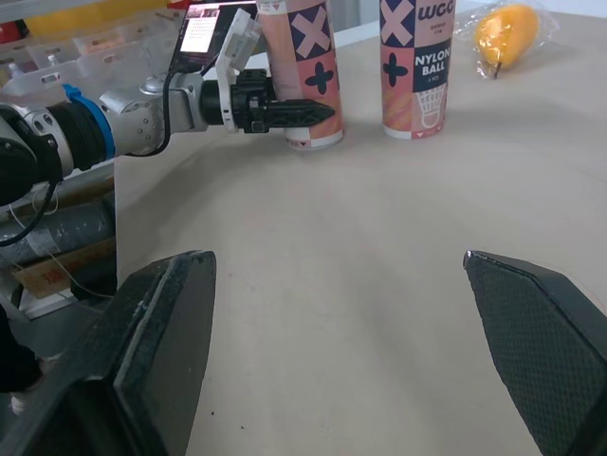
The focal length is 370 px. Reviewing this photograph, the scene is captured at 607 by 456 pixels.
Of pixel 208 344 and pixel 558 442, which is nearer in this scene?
pixel 558 442

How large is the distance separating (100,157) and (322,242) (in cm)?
22.8

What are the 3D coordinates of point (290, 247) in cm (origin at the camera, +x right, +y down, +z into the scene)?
(-1.2, 1.4, 29.1)

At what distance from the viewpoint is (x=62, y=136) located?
31.6cm

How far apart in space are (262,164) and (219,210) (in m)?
0.08

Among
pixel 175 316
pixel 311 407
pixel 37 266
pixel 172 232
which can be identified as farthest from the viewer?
pixel 37 266

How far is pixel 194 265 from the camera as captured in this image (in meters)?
0.08

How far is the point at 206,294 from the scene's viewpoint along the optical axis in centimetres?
8.9

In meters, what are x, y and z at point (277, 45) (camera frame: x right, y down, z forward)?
(-0.026, -0.172, 0.345)

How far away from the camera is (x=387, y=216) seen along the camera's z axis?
301 millimetres

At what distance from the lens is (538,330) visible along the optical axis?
71 millimetres

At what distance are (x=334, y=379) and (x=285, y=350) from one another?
0.04m

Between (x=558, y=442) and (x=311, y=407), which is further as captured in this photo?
(x=311, y=407)

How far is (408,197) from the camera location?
0.32 m

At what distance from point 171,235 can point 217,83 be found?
0.548 ft

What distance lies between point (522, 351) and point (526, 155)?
319mm

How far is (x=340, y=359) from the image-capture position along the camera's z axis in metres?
0.21

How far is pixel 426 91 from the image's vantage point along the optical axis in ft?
1.19

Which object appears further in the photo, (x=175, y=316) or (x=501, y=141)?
(x=501, y=141)

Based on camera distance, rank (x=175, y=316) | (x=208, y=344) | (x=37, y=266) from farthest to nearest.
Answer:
(x=37, y=266), (x=208, y=344), (x=175, y=316)

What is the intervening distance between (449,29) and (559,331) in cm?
34.8

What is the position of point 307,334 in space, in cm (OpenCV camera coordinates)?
(0.1, 6.4, 22.6)

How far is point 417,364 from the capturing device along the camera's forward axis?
20.0cm
